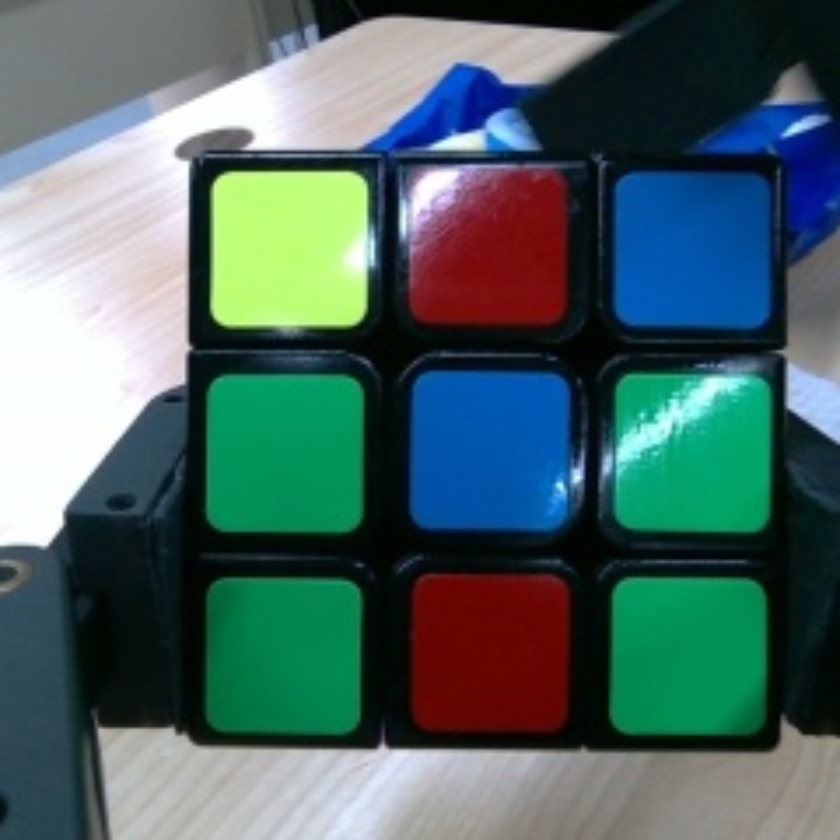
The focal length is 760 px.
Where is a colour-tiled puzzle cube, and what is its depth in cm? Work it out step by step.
Position in the image: (484, 551)
Endpoints: (190, 451), (782, 451)
Size in the image = 782 - 190 = 592 px
True size: about 6.2 cm
Distance = focal length * true size / size in the image = 760 * 6.2 / 592 = 8.0 cm
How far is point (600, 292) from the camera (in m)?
0.078
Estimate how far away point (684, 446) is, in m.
0.078
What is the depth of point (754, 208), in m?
0.077
